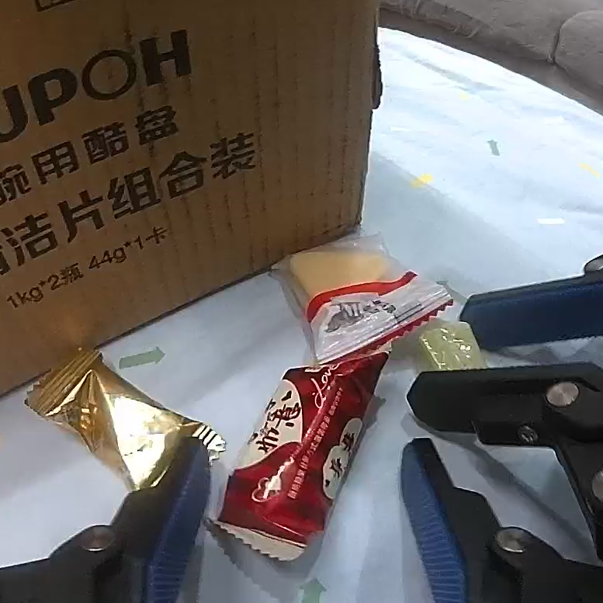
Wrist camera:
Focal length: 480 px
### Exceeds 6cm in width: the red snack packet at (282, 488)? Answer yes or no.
No.

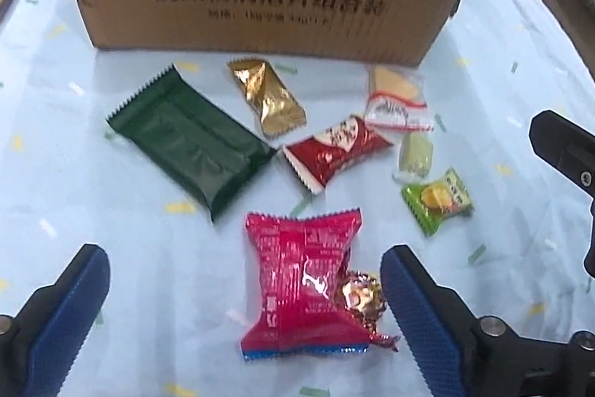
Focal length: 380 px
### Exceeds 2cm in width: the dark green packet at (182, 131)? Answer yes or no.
Yes.

